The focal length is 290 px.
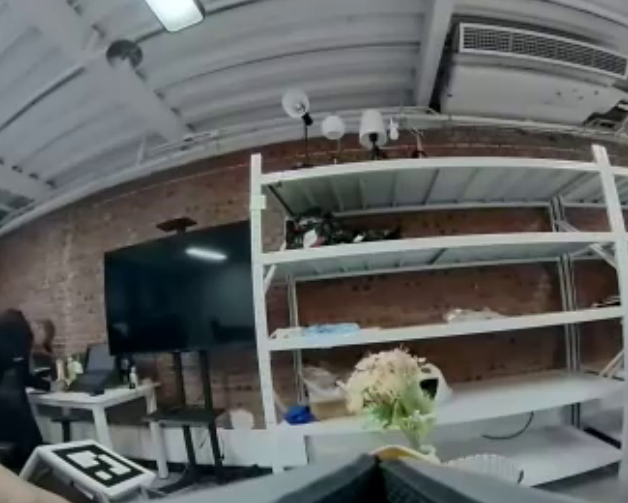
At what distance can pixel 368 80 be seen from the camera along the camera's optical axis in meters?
2.410

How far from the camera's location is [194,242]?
6.363 ft

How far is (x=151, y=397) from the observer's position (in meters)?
2.136

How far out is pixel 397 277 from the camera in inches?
83.40

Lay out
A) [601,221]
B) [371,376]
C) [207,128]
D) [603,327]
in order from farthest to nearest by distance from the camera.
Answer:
[207,128] → [601,221] → [603,327] → [371,376]

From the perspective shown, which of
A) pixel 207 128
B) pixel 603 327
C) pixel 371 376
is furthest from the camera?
pixel 207 128

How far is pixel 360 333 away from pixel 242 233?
3.185 ft

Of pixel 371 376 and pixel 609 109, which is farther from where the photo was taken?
pixel 609 109

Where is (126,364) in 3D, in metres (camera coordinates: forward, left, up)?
(2.303, 1.687, -0.907)

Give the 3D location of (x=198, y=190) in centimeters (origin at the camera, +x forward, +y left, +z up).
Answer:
(268.7, 105.0, 56.6)

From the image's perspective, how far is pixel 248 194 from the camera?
2.555 m

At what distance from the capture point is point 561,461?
42.06 inches

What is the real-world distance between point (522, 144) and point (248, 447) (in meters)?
3.484

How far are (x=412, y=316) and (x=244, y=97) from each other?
236.9cm

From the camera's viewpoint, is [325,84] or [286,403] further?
[325,84]

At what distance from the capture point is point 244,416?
2.106m

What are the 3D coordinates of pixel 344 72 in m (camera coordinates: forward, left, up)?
(2.345, -0.209, 1.499)

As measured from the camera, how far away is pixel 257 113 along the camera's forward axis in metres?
2.818

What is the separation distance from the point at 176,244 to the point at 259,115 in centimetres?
158.2

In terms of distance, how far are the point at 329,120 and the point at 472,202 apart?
1211mm

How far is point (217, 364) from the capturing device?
2.256 meters

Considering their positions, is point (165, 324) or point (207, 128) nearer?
point (165, 324)

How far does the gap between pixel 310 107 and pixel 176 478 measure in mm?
3482
